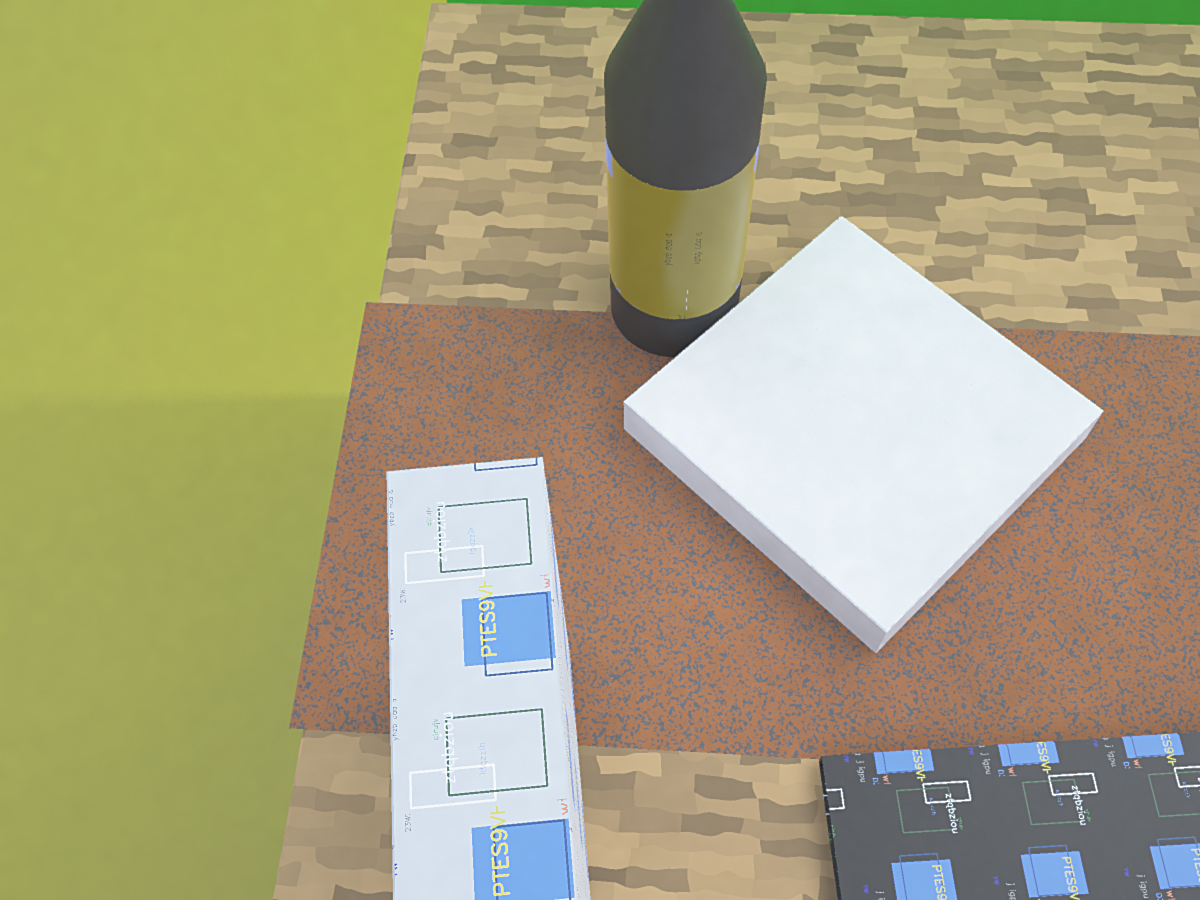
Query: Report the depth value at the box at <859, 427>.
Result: It's 682 mm away.
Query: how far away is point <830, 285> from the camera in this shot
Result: It's about 725 mm away.
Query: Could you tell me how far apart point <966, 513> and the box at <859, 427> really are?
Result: Approximately 71 mm.
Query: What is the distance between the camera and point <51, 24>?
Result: 1873 mm from the camera.
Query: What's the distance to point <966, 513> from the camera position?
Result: Roughly 657 mm from the viewpoint.
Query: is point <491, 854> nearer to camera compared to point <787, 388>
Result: yes
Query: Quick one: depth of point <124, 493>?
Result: It's about 1511 mm away.
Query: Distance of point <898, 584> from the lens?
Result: I'd estimate 640 mm.
